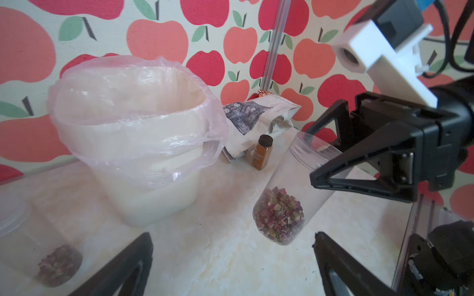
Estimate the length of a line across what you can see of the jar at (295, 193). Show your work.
True size ≈ 12.9 cm
Endpoints: (269, 239), (326, 143)
Size in the image = √((326 - 269)² + (239 - 143)²) = 112 px
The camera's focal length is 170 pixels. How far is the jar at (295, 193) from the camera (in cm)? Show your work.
Depth = focal length × true size / size in the image = 170 × 12.9 / 112 = 19.6 cm
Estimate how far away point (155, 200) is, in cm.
31.7
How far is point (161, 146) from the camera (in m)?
0.222
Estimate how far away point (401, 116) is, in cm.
13.2
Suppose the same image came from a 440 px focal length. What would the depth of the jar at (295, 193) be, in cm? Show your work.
Depth = focal length × true size / size in the image = 440 × 12.9 / 112 = 50.7 cm
